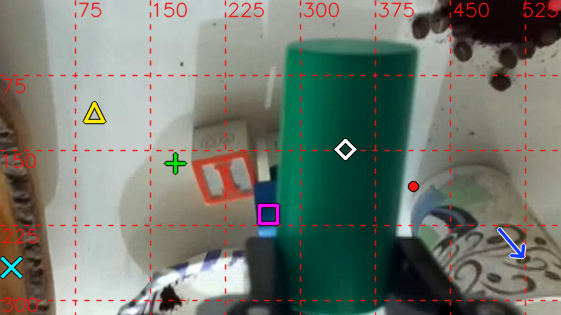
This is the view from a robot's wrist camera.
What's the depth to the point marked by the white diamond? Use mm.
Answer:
Somewhere near 147mm.
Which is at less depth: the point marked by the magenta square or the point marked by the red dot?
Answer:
The point marked by the magenta square, I think.
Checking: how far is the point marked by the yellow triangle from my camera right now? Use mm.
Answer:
Its depth is about 353mm.
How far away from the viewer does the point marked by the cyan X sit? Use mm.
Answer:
Close to 373mm.
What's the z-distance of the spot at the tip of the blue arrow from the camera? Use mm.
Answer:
That's 318mm.
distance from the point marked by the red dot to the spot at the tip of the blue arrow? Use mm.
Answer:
They're about 92mm apart.
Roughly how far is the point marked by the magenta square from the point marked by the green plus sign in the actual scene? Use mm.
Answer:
~75mm
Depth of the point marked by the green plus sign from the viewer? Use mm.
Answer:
The camera is 377mm from the point marked by the green plus sign.
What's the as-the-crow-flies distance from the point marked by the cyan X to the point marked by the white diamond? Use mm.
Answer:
That's roughly 288mm.
